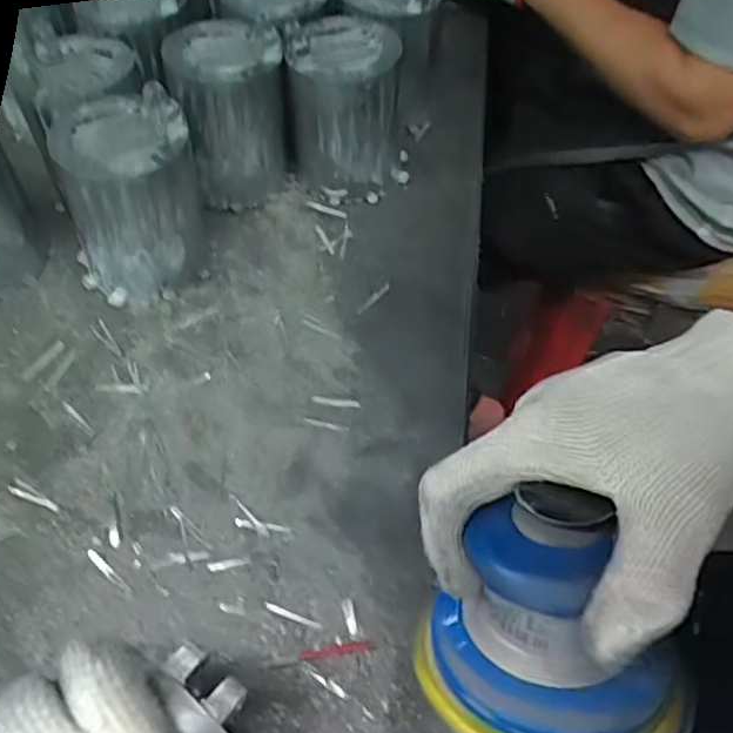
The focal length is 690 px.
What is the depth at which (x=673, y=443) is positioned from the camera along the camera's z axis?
0.833 ft

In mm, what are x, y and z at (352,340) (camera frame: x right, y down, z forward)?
(-10, -19, 496)

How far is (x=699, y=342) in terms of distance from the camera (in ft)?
0.931

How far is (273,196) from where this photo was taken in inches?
22.92

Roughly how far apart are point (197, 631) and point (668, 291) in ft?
2.510

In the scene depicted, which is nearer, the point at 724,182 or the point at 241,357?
the point at 241,357

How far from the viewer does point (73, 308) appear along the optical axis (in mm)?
513

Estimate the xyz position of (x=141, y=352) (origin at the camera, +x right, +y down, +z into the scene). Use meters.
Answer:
(-0.158, -0.009, 0.488)

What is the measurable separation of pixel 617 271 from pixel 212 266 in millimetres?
551

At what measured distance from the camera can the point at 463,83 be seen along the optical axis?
0.655 metres

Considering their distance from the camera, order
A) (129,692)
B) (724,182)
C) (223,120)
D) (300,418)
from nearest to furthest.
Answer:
1. (129,692)
2. (300,418)
3. (223,120)
4. (724,182)

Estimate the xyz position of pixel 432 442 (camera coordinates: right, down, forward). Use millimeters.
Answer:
(43, 49, 447)

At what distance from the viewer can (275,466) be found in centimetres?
43.4

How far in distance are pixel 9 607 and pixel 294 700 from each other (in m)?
0.166

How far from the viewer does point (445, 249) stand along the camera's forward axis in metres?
0.585

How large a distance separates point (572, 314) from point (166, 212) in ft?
2.297

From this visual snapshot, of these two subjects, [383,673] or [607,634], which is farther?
[383,673]

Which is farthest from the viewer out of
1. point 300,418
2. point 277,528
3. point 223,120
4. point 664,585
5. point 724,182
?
point 724,182

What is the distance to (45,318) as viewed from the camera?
506 mm

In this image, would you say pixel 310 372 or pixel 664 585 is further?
pixel 310 372

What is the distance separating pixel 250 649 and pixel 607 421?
22.6 cm

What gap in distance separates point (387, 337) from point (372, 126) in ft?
0.552

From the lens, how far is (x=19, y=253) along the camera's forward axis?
51.6 cm
